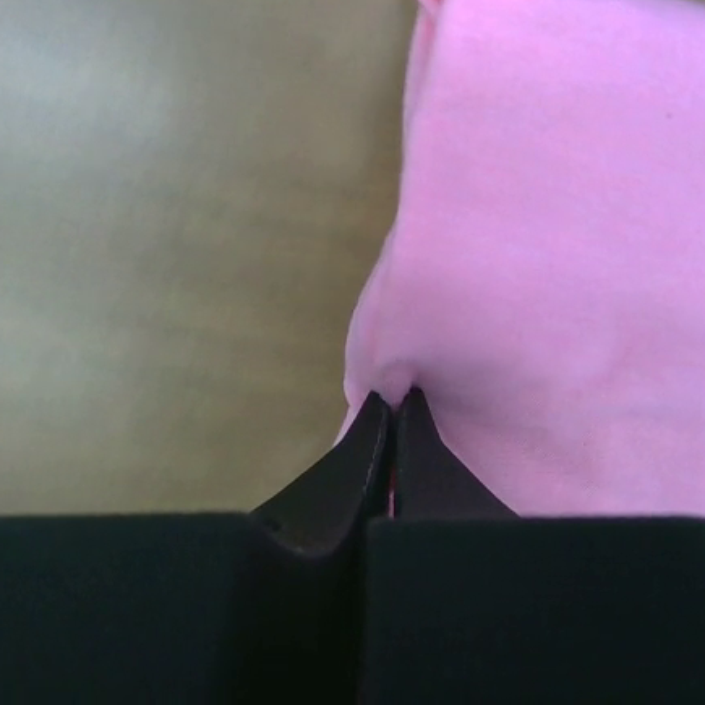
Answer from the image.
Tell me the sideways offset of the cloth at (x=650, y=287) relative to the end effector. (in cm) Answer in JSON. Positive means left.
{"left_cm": -5.8}
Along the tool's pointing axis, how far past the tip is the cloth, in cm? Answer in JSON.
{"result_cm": 1.8}
